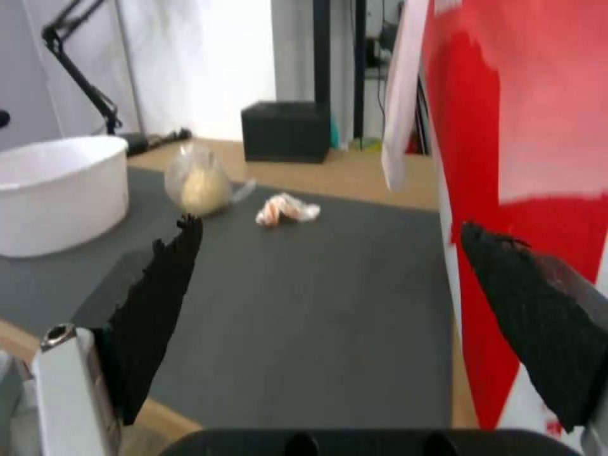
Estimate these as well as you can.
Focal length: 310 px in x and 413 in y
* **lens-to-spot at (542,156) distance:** 5.5 inches
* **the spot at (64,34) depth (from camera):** 33.7 inches
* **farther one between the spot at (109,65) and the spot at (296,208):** the spot at (109,65)
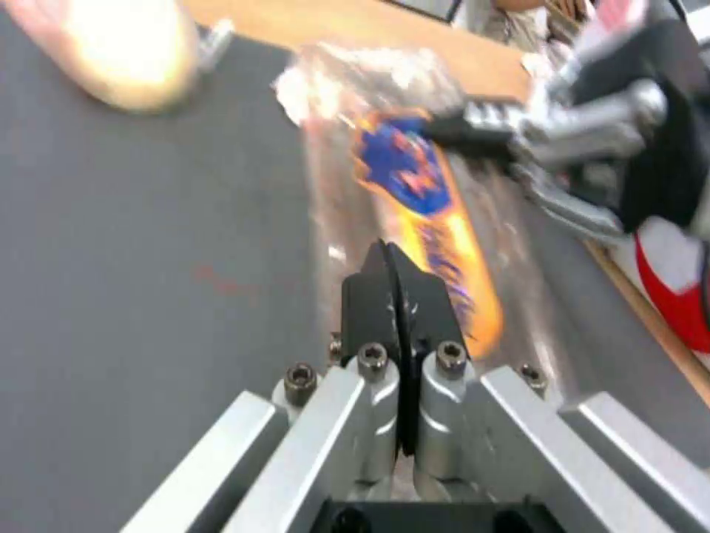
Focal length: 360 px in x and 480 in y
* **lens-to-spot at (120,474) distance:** 5.2 inches
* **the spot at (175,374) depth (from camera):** 6.2 inches
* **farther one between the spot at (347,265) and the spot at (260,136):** the spot at (260,136)
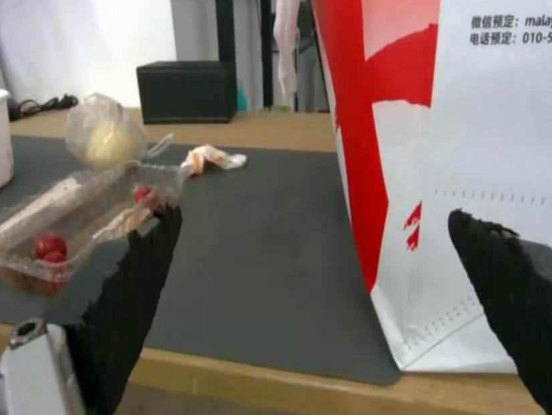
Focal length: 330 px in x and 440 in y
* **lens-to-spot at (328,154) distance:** 22.8 inches
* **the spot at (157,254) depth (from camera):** 4.2 inches
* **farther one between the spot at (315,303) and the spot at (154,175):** the spot at (154,175)
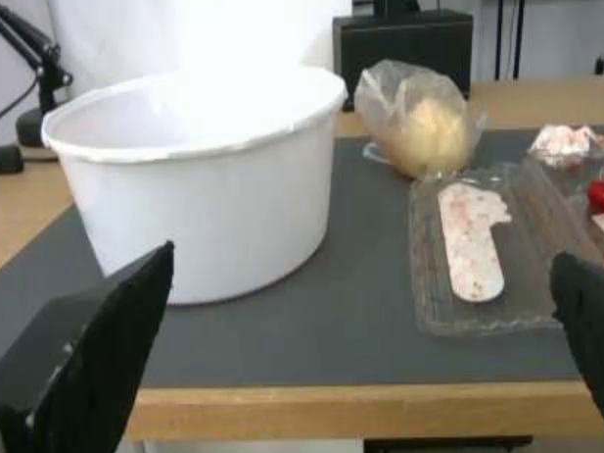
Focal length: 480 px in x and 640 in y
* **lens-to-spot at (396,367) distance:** 10.6 inches
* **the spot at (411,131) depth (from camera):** 17.9 inches
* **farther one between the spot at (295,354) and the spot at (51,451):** the spot at (295,354)
